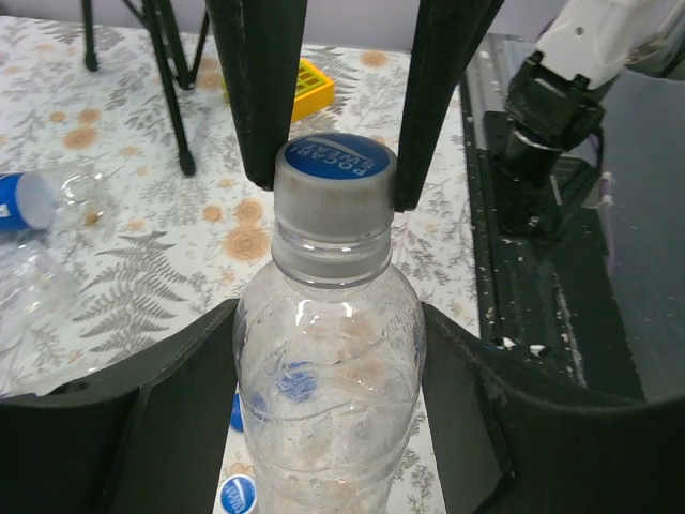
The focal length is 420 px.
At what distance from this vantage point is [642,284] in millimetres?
429

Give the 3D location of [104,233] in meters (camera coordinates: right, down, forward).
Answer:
(-0.238, -0.028, 0.432)

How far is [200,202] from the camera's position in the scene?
45.9 centimetres

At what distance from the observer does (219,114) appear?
0.54 metres

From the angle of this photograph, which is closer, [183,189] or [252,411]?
[252,411]

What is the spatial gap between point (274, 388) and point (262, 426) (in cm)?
1.8

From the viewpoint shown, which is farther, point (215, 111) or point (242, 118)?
point (215, 111)

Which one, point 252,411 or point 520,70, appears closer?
point 252,411

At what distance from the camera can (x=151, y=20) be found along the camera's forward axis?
390mm

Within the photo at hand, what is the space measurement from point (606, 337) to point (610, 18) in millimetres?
274

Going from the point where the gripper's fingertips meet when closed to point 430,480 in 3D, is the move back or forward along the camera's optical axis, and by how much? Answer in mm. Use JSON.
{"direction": "forward", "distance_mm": 173}

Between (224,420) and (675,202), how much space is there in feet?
1.92

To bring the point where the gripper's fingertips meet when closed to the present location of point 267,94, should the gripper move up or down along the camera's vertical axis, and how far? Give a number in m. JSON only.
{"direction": "up", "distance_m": 0.051}

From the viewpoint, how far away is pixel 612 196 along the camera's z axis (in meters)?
0.49

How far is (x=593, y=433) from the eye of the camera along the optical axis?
0.151 ft

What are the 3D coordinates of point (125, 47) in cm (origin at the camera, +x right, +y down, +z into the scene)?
(-30.7, -31.4, 61.1)

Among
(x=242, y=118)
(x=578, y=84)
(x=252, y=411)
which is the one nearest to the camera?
(x=242, y=118)

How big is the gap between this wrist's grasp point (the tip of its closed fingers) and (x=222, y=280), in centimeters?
28.0

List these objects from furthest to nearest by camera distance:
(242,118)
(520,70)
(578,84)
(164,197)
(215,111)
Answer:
(215,111) > (164,197) > (520,70) > (578,84) > (242,118)

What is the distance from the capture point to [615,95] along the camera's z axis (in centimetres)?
59.9

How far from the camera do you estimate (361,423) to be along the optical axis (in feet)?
0.40

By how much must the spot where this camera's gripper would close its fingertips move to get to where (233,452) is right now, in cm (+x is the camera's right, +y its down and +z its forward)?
(-7.7, 13.2, 17.8)

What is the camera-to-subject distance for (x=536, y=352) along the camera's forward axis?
0.39m

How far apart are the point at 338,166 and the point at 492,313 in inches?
14.05

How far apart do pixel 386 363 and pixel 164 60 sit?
1.348 feet

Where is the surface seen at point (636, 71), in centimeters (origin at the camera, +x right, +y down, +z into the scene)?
(46.3, -29.0, 63.5)

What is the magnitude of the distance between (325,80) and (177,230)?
26.8 cm
